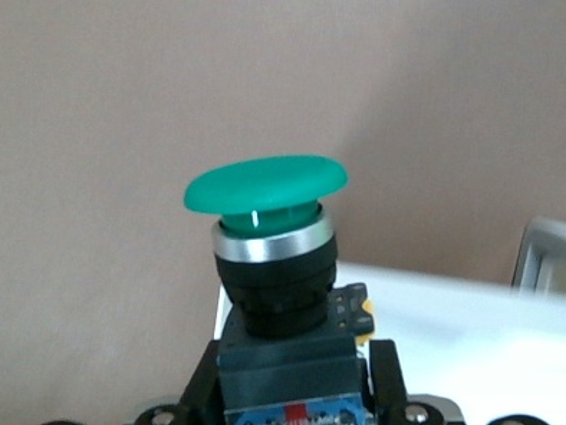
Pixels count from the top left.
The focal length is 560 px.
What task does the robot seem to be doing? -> Holding or moving a push button
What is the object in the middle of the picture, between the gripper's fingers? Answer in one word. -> Button
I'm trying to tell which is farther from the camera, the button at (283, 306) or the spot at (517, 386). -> spot at (517, 386)
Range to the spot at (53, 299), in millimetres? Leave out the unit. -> 317
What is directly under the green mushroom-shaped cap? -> A silver ring on a black base
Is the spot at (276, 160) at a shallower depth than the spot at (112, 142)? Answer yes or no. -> yes
